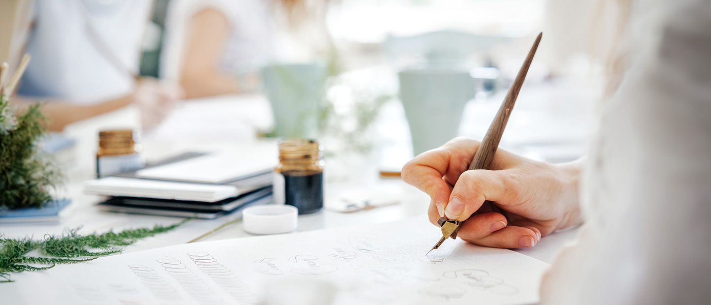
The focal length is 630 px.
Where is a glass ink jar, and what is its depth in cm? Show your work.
Location: (299, 176)
Edge pixels: (296, 139), (303, 213)
Apparent size = sqrt((303 - 296)^2 + (213 - 139)^2) = 74 px
Real size: about 6.9 cm
Distance = focal length * real size / apparent size = 630 * 6.9 / 74 = 58.7 cm
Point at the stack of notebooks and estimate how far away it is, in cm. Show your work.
Location: (188, 186)
Edge pixels: (84, 192), (271, 179)
Apparent size = sqrt((271 - 84)^2 + (192 - 179)^2) = 187 px
Real size: about 17.6 cm
Distance = focal length * real size / apparent size = 630 * 17.6 / 187 = 59.3 cm
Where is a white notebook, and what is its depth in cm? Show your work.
Location: (159, 190)
Edge pixels: (84, 185), (239, 192)
Apparent size = sqrt((239 - 84)^2 + (192 - 185)^2) = 155 px
Real size: about 14.1 cm
Distance = focal length * real size / apparent size = 630 * 14.1 / 155 = 57.3 cm
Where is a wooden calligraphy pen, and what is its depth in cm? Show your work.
Location: (491, 142)
Edge pixels: (425, 254), (540, 35)
Apparent size = sqrt((540 - 425)^2 + (254 - 35)^2) = 247 px
Real size: about 18.1 cm
Distance = focal length * real size / apparent size = 630 * 18.1 / 247 = 46.2 cm
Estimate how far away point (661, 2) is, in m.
0.30
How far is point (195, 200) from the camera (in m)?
0.56
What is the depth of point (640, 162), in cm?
30.0
